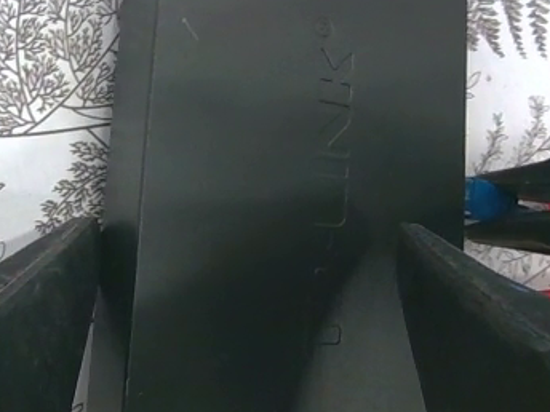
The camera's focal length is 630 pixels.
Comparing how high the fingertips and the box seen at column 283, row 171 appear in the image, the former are lower.
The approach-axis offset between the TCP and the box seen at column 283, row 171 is 10 mm.
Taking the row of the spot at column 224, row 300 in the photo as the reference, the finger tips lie above it.
